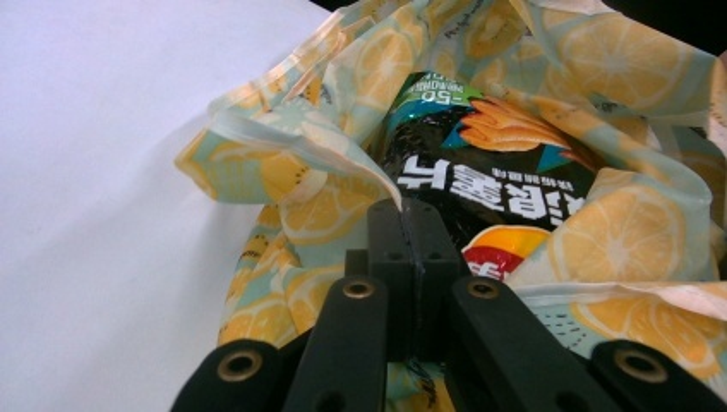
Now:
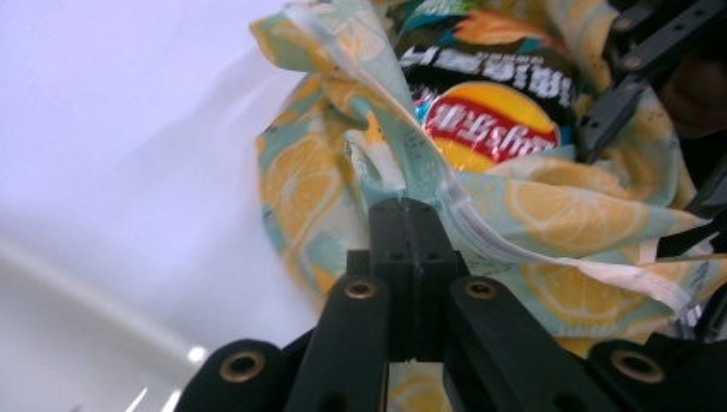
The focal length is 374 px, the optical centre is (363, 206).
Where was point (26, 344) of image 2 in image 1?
out of view
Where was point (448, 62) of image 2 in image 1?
[465, 193]
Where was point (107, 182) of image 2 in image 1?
out of view
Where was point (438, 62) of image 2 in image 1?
[452, 192]
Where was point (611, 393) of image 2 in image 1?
on the gripper
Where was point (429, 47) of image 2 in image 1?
[437, 159]
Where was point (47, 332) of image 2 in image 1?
out of view
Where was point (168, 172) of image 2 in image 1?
[67, 332]
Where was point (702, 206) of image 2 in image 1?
moved
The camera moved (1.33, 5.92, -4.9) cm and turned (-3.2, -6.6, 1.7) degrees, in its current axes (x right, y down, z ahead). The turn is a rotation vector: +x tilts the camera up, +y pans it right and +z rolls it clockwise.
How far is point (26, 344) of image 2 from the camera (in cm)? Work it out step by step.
In image 1: out of view, so can't triangulate
Depth ≈ 13.0 cm
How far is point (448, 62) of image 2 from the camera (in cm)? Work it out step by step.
In image 1: (465, 193)
Lens distortion: small
With the camera's turn undone = (465, 193) rotated by (3.2, 6.6, -1.7) degrees = (513, 167)
Parallax in y = 167 - 62 = 105 px
Pixels from centre = 167 - 206 = -39 px
Depth = (focal length * move down - pixels from centre * move ahead) / parallax = (374 * 5.92 - (-39) * (-4.9)) / 105 = (2214.08 - 191.1) / 105 = 2022.98 / 105 = 19.3 cm
